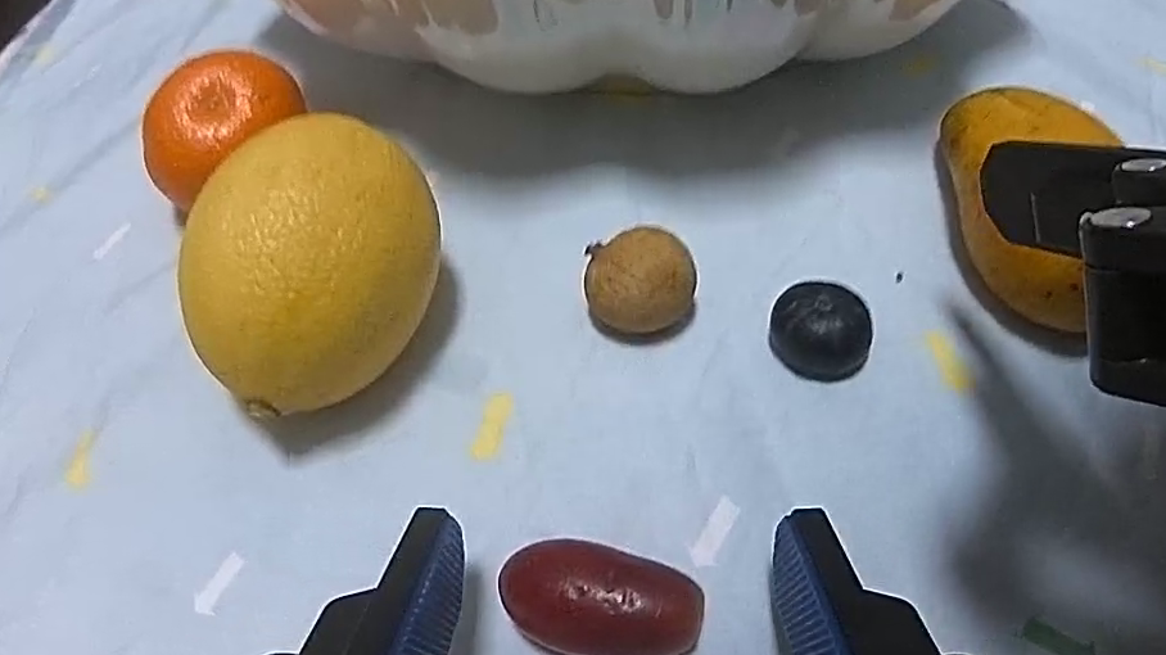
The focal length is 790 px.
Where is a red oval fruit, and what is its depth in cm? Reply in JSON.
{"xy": [601, 604], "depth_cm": 11.8}
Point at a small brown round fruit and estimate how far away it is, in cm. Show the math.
Pixel: (637, 279)
Endpoints: (583, 281), (696, 281)
Apparent size = 696 - 583 = 113 px
True size ≈ 2.3 cm
Depth = focal length * true size / apparent size = 790 * 2.3 / 113 = 16.1 cm
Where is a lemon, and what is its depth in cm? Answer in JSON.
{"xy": [308, 261], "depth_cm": 13.1}
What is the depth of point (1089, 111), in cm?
20.4
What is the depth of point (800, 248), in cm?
18.1
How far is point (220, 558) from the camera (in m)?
0.138
